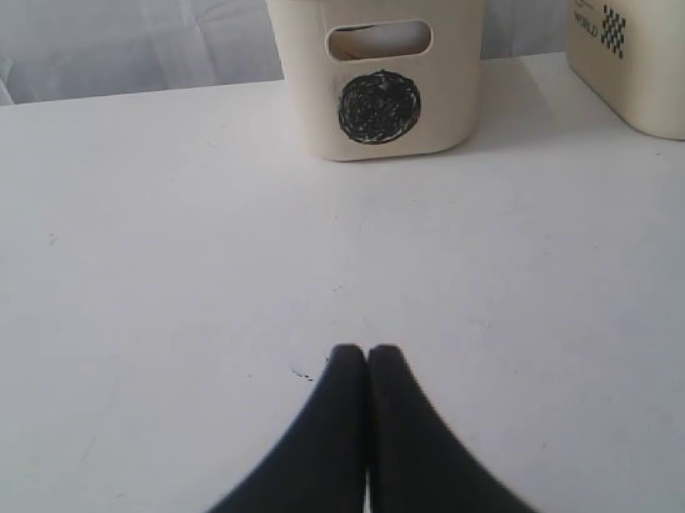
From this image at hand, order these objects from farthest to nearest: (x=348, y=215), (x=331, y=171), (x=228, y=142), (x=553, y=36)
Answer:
(x=553, y=36), (x=228, y=142), (x=331, y=171), (x=348, y=215)

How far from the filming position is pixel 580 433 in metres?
0.291

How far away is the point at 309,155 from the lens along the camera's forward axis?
548 millimetres

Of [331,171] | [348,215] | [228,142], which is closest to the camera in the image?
[348,215]

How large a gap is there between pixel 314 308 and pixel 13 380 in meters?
0.175

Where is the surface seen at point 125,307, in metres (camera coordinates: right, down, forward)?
(-0.139, 0.033, 0.403)

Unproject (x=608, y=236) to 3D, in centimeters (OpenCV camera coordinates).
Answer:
(17.8, -1.3, 40.9)

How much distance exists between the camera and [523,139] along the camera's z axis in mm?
531

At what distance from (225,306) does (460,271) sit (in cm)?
15.1

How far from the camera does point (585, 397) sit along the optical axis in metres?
0.307

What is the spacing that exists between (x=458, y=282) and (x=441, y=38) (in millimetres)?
187

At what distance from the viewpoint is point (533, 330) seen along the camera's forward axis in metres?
0.347

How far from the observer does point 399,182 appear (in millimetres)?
494

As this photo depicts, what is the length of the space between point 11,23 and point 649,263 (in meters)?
0.745

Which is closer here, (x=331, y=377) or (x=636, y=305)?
(x=331, y=377)

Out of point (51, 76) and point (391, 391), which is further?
point (51, 76)

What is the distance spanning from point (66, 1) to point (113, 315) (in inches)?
19.78

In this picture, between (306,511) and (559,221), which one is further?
(559,221)

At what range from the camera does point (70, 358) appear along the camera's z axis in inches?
14.56

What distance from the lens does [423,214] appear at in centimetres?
45.4

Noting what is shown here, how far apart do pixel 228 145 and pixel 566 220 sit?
31.7cm

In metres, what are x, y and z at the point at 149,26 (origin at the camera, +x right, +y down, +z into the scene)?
(-0.232, -0.277, 0.740)

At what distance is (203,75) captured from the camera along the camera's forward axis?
2.540 feet
